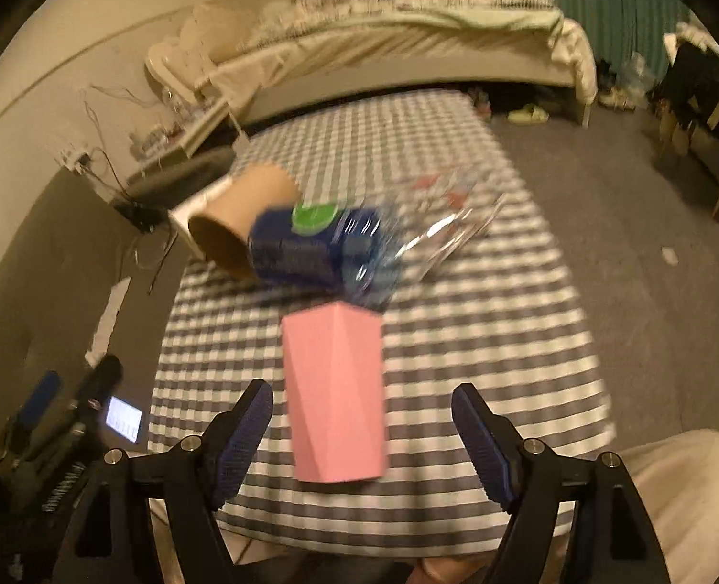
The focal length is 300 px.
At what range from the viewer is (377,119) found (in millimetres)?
390

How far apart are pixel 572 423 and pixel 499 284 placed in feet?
0.387

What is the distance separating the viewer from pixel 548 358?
17.0 centimetres

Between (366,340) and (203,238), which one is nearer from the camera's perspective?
(366,340)

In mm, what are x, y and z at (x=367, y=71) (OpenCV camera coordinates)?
(33, -992, 1054)

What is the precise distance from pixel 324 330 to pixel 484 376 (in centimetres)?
10.9

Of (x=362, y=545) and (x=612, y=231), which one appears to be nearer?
(x=362, y=545)

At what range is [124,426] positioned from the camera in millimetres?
449

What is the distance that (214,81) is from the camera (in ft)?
3.503

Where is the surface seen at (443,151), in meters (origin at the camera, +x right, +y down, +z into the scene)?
(0.098, -0.167, 0.312)

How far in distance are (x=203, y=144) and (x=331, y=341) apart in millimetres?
1297

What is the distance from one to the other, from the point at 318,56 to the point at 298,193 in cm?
122.0

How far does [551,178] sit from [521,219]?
995 mm

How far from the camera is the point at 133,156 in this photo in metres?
0.934

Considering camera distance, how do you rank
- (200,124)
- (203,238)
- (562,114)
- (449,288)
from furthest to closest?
(562,114) > (200,124) > (203,238) > (449,288)

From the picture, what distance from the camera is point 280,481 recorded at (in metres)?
0.172

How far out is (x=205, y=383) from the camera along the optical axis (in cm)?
22.9

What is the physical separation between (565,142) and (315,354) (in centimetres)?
152.7

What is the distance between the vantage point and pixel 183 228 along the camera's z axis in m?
0.262

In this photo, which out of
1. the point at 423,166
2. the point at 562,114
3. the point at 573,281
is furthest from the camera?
the point at 562,114

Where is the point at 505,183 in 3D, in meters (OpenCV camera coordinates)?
(0.148, -0.113, 0.262)

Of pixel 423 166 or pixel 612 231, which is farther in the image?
pixel 612 231

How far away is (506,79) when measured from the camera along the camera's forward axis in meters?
0.984
